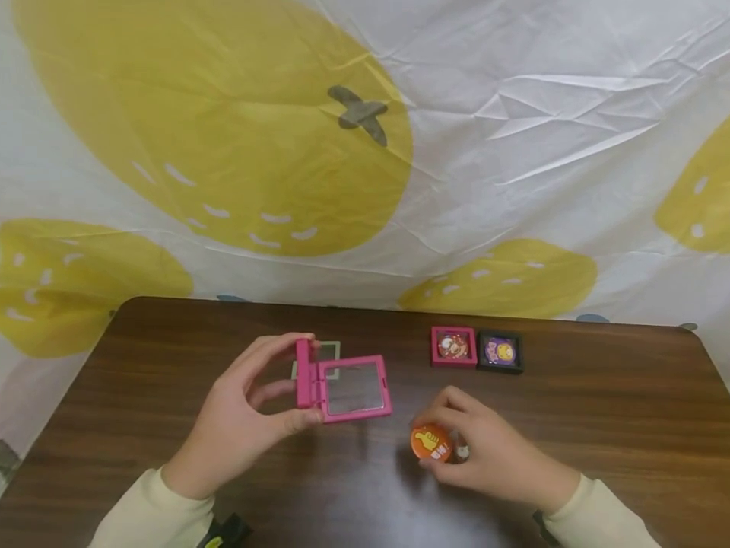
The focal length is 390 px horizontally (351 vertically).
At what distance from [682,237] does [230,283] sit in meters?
0.64

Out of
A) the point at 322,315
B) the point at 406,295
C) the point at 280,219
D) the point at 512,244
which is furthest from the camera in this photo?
the point at 322,315

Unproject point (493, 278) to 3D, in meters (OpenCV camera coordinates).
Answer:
(0.185, 0.007, 0.550)

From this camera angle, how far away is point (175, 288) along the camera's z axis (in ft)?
2.13

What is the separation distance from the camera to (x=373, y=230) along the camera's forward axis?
44.0cm

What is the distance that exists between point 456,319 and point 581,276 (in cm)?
20.9

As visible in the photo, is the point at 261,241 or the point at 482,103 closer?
the point at 482,103

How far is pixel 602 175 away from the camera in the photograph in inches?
14.88

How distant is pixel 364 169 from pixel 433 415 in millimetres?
296

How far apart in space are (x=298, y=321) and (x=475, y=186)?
43.9cm

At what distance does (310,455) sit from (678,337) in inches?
25.67

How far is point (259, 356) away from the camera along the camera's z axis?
358 millimetres

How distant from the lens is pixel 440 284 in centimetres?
57.4

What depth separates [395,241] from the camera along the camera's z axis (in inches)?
17.89

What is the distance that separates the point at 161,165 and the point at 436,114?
0.866ft

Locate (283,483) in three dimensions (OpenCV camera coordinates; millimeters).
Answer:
(-103, 294, 506)

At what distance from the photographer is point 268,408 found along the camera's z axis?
1.314ft

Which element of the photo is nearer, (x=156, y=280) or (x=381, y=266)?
(x=381, y=266)

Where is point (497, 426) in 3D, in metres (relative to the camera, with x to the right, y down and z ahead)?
(0.131, 0.167, 0.378)

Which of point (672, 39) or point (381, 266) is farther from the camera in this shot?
point (381, 266)

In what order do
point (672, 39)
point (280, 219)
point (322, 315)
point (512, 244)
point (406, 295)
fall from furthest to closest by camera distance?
point (322, 315), point (406, 295), point (512, 244), point (280, 219), point (672, 39)

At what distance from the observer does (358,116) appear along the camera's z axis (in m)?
0.32

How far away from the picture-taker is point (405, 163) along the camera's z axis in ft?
1.17
